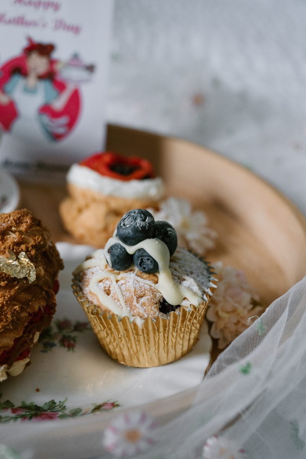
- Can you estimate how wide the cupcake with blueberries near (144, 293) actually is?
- About 6.6 centimeters
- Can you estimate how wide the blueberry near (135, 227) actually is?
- About 1.9 centimeters
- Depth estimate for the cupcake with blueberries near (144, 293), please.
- About 34.2 centimeters
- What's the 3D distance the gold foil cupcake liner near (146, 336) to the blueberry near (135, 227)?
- About 5.4 centimeters
